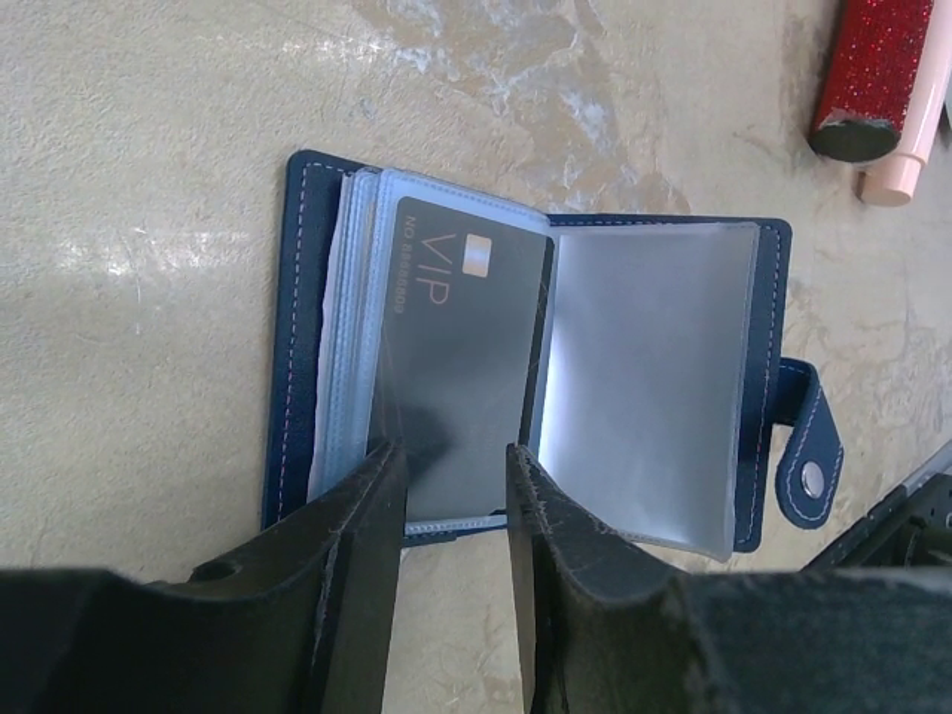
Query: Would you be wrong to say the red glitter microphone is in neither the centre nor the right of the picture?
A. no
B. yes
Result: B
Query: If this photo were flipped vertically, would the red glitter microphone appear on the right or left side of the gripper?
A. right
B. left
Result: A
